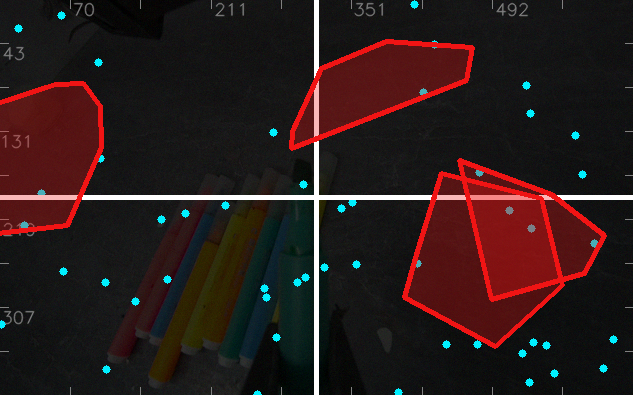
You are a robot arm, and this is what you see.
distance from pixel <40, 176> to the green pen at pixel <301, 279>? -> 47.5 centimetres
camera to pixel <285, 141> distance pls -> Its depth is about 25.1 centimetres.
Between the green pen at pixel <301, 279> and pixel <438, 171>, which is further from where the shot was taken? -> Probably pixel <438, 171>.
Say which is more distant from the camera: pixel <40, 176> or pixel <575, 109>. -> Pixel <40, 176> is more distant.
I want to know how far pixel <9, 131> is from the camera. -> Roughly 43.6 centimetres.
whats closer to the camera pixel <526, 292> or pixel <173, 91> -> That's pixel <526, 292>.
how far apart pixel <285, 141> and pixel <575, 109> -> It comes to 21.3 centimetres.
